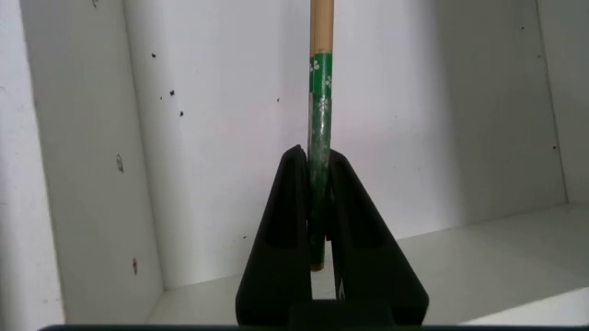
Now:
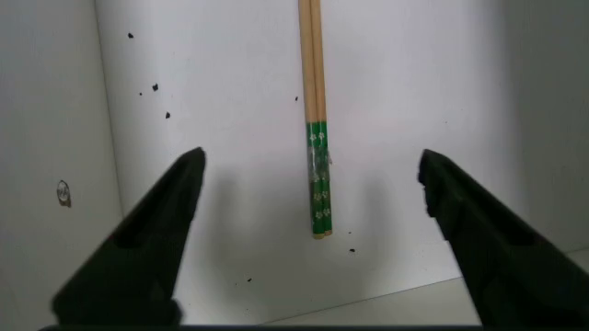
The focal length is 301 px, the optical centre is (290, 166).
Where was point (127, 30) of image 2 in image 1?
[151, 52]
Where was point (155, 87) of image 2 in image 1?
[172, 93]
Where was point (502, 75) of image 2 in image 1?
[441, 83]
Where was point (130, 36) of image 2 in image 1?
[153, 56]
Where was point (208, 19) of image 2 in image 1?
[211, 42]
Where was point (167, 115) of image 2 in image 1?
[181, 114]
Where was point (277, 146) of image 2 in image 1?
[264, 138]
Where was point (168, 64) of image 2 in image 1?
[182, 76]
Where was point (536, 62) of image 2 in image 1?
[467, 73]
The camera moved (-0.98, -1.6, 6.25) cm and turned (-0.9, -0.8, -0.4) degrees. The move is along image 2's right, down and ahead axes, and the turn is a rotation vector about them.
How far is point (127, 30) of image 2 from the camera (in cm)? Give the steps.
Match in image 1: (151, 52)
Lens distortion: small
Without the rotation = (151, 52) rotated by (0.9, 0.8, 0.4) degrees = (156, 46)
Disparity in x = 156 − 127 = 29 px
Pixels from centre = 156 − 290 = -134 px
Depth = (focal length × move right − pixels from centre × move ahead) ÷ disparity = (301 × (-0.98) − (-134) × 6.25) ÷ 29 = (-294.98 − (-837.5)) ÷ 29 = 542.52 ÷ 29 = 18.7 cm
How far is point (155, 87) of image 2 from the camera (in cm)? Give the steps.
Match in image 1: (172, 93)
Lens distortion: small
Without the rotation = (172, 93) rotated by (0.9, 0.8, 0.4) degrees = (177, 88)
Disparity in x = 177 − 155 = 22 px
Pixels from centre = 177 − 290 = -113 px
Depth = (focal length × move right − pixels from centre × move ahead) ÷ disparity = (301 × (-0.98) − (-113) × 6.25) ÷ 22 = (-294.98 − (-706.25)) ÷ 22 = 411.27 ÷ 22 = 18.7 cm
